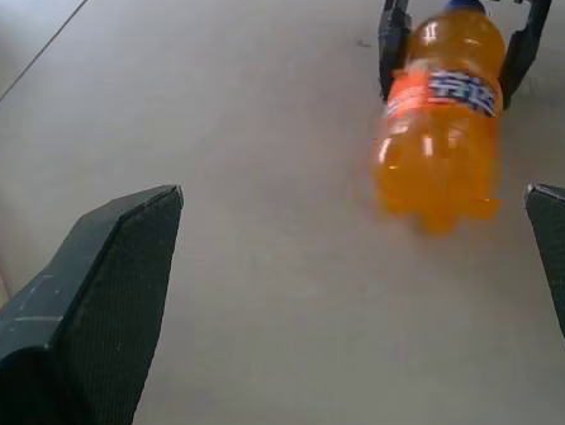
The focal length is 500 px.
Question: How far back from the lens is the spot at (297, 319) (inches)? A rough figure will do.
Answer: 9

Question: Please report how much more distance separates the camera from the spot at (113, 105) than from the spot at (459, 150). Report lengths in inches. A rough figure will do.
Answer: 4

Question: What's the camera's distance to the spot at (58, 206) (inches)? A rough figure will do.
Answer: 11

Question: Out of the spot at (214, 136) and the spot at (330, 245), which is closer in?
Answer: spot at (330, 245)

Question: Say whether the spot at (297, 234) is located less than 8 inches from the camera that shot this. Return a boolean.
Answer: false

